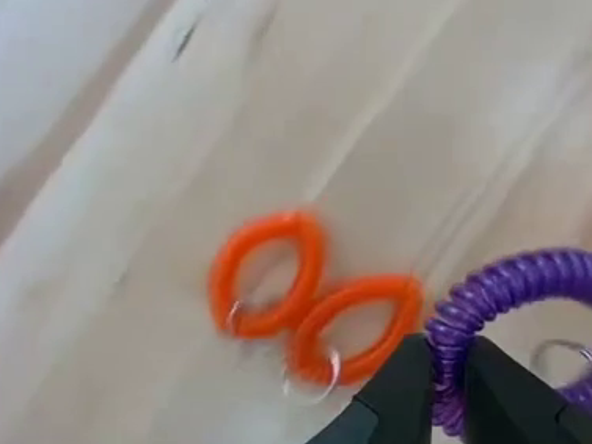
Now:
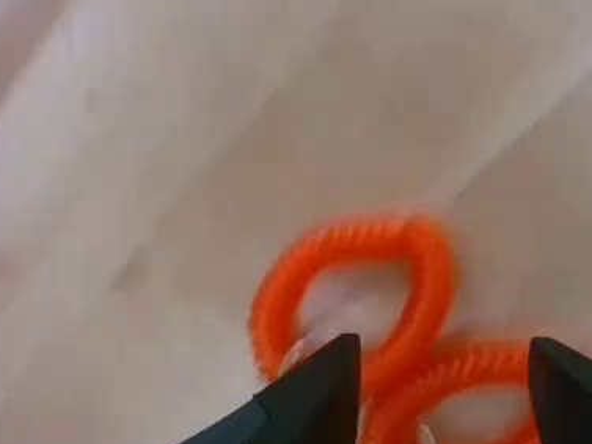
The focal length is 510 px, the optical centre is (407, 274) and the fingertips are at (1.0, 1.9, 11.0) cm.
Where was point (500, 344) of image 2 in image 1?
[360, 277]
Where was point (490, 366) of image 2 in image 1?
[356, 289]
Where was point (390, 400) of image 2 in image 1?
[299, 327]
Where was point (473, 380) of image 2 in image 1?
[347, 301]
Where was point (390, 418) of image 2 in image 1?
[301, 338]
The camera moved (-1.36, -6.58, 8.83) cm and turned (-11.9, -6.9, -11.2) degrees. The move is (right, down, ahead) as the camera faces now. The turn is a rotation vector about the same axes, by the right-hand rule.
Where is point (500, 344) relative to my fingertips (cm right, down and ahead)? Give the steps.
In image 1: (360, 277)
Lens distortion: small
Corrected for the turn = (360, 277) rotated by (11.9, 6.9, 11.2) degrees = (432, 167)
Shift in y = 167 - 344 = -177 px
Pixels from centre = 167 - 274 = -107 px
Depth = (focal length × move down - pixels from centre × move ahead) / shift = (510 × (-6.58) - (-107) × 8.83) / (-177) = (-3355.8 - (-944.81)) / (-177) = -2410.99 / (-177) = 13.6 cm
Right of the camera = (x - centre x) × depth / focal length = (500 - 407) × 13.6 / 510 = 2.5 cm
Down from the camera = (y - centre y) × depth / focal length = (344 - 274) × 13.6 / 510 = 1.9 cm
Offset = (right, down, depth) - fingertips = (2.5, 1.9, 13.6) - (1.0, 1.9, 11.0) = (1.5, 0.0, 2.6) cm
Would closing now pinch that exact spot? no
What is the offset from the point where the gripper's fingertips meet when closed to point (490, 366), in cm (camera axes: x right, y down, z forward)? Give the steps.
In image 1: (356, 289)
Lens distortion: small
Corrected for the turn = (356, 289) rotated by (11.9, 6.9, 11.2) degrees = (426, 178)
Shift in y = 178 - 366 = -188 px
Pixels from centre = 178 - 274 = -96 px
Depth = (focal length × move down - pixels from centre × move ahead) / shift = (510 × (-6.58) - (-96) × 8.83) / (-188) = (-3355.8 - (-847.68)) / (-188) = -2508.12 / (-188) = 13.3 cm
Right of the camera = (x - centre x) × depth / focal length = (490 - 407) × 13.3 / 510 = 2.2 cm
Down from the camera = (y - centre y) × depth / focal length = (366 - 274) × 13.3 / 510 = 2.4 cm
Offset = (right, down, depth) - fingertips = (2.2, 2.4, 13.3) - (1.0, 1.9, 11.0) = (1.2, 0.5, 2.3) cm
Would closing now pinch that exact spot? no
